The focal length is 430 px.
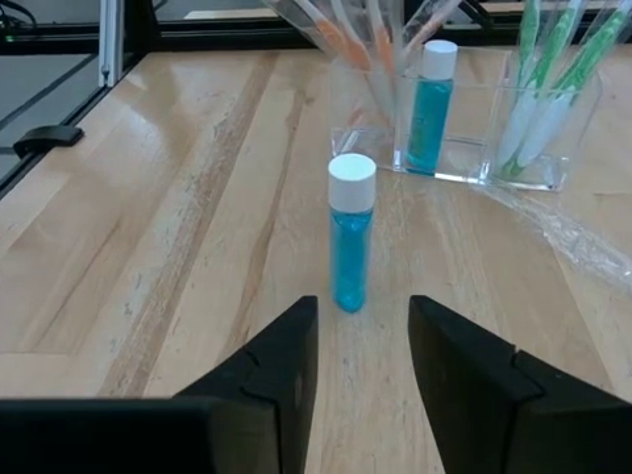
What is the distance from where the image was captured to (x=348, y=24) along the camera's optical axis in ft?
0.931

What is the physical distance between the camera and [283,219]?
0.306 m

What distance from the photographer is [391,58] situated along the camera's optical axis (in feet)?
0.963

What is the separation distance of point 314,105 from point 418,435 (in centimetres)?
33.3

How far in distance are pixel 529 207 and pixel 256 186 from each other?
203 millimetres

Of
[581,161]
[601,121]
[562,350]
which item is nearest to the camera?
[562,350]

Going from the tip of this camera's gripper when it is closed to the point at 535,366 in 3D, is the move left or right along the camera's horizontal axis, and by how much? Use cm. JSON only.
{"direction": "right", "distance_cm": 2.3}

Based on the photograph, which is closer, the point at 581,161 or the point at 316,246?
the point at 316,246

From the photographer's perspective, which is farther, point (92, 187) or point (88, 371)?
point (92, 187)

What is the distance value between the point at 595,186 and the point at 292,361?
32.8cm

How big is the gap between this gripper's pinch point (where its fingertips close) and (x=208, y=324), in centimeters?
15.4

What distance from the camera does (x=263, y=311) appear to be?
24.6 centimetres

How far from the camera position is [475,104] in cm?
41.5

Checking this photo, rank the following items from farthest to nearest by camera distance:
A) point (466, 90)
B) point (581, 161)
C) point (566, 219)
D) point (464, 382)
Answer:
point (466, 90) → point (581, 161) → point (566, 219) → point (464, 382)

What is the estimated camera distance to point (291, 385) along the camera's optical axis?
0.065 metres

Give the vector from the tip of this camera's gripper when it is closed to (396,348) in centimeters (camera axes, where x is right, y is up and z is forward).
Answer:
(3.0, -3.9, 11.4)

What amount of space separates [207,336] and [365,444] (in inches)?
3.99

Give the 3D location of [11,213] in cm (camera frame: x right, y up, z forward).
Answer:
(-23.4, 1.8, 32.9)

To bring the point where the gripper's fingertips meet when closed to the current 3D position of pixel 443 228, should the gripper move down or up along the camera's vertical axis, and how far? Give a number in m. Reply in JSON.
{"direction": "up", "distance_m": 0.025}

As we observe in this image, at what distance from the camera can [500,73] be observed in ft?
1.541

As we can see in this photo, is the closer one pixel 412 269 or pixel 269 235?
pixel 412 269

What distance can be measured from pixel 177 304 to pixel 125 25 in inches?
17.74

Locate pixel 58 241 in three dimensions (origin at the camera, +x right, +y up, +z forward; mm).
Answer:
(-181, -3, 301)

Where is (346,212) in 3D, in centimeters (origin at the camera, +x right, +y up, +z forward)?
(1.4, 1.1, 19.7)

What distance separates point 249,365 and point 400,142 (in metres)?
0.294

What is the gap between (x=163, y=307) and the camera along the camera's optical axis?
0.252 meters

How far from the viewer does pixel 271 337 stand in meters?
0.079
